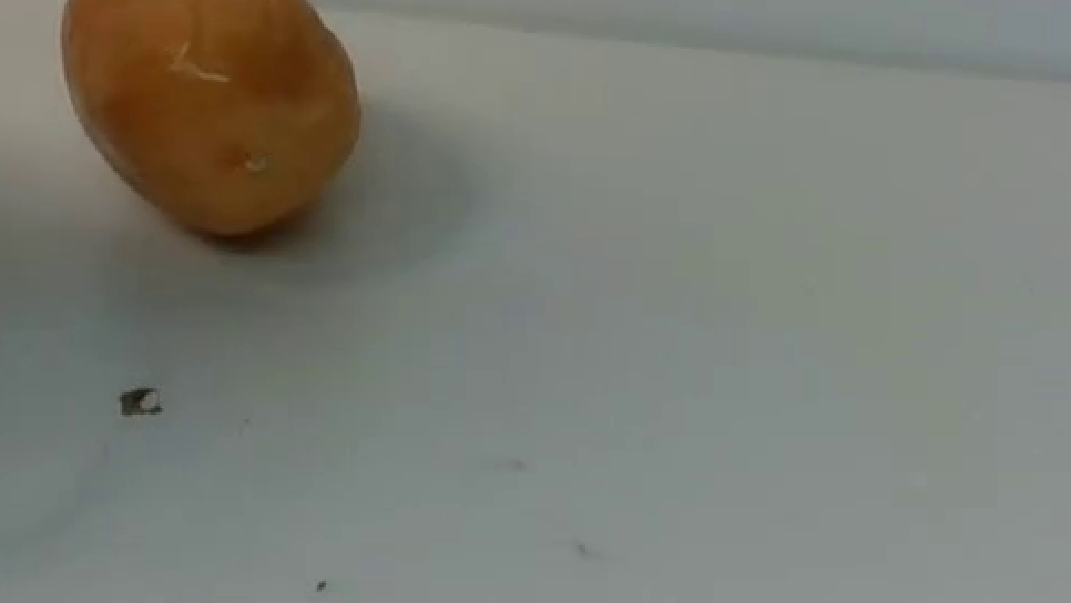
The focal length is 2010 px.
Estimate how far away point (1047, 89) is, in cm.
57.0
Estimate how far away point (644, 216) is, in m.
0.497
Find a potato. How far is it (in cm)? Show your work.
Pixel: (213, 85)
Opposite edges: (104, 159), (311, 6)
Size in pixels = √((311 − 104)² + (159 − 6)²) = 257 px
Real size ≈ 5.8 cm
Distance = focal length × real size / size in pixels = 2010 × 5.8 / 257 = 45.4 cm
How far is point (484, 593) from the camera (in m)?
0.375
